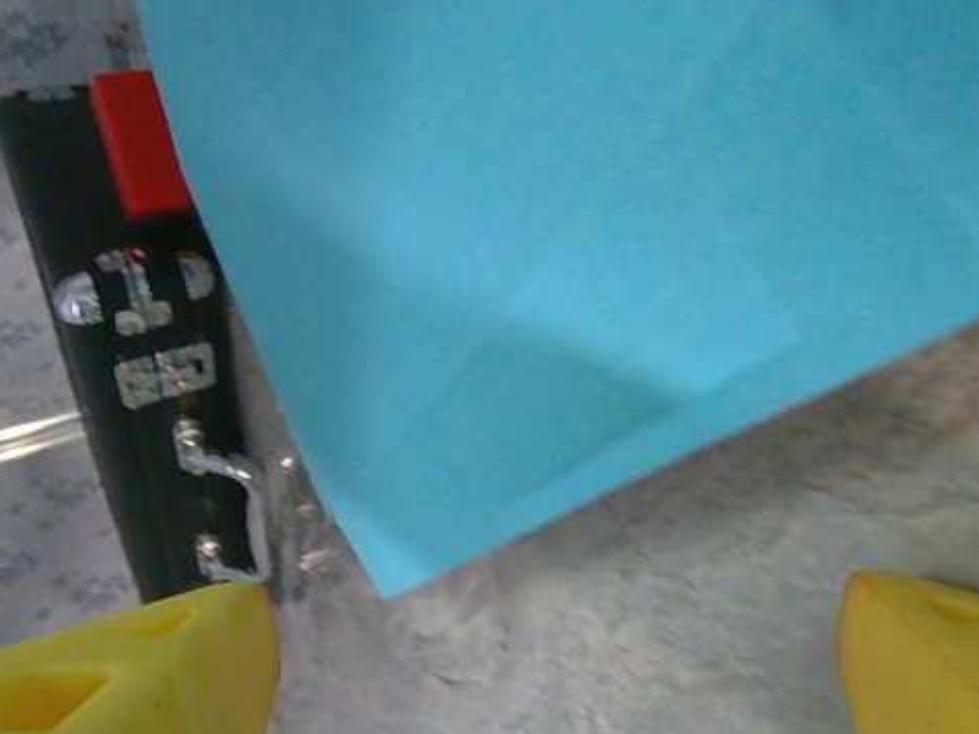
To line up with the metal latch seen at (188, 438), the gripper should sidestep left.
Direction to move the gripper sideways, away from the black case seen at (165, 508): right.
